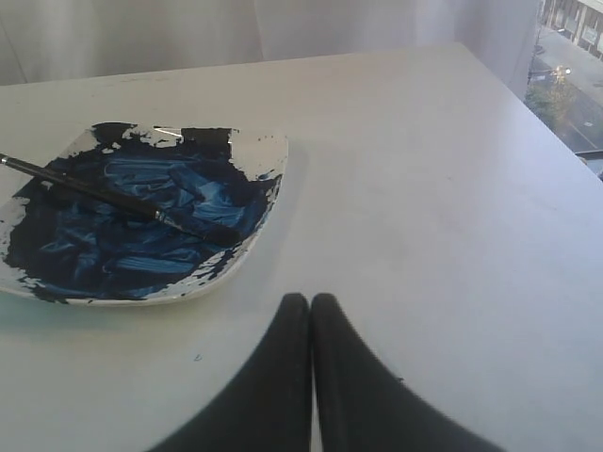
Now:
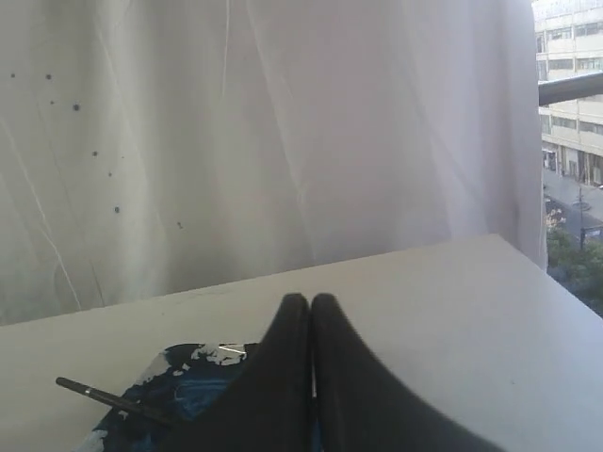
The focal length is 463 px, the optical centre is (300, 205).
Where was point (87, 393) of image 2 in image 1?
[3, 161]
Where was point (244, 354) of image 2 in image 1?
[181, 138]
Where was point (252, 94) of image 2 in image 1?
out of view
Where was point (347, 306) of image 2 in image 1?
[295, 102]
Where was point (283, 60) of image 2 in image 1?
out of view
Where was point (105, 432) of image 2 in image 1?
[27, 200]
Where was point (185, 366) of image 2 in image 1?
[115, 145]
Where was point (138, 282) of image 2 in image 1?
[63, 59]
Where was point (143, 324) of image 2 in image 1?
[69, 102]
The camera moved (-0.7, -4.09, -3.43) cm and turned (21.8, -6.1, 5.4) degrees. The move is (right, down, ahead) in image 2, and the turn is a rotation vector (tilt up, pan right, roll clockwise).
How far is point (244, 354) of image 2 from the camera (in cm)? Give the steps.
Same point in image 1: (181, 138)
Lens distortion: small
Corrected for the turn = (181, 138) rotated by (-21.8, 6.1, -5.4) degrees = (233, 326)
Disparity in y = 326 - 354 = -28 px
Pixels from centre = 326 - 205 = 121 px
Depth = (focal length * move down - pixels from centre * move ahead) / disparity = (463 * (-4.09) - 121 * (-3.43)) / (-28) = (-1893.67 - (-415.03)) / (-28) = -1478.64 / (-28) = 52.8 cm
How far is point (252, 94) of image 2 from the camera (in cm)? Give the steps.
Same point in image 1: out of view, so can't triangulate
Depth by eye ≈ 77.0 cm
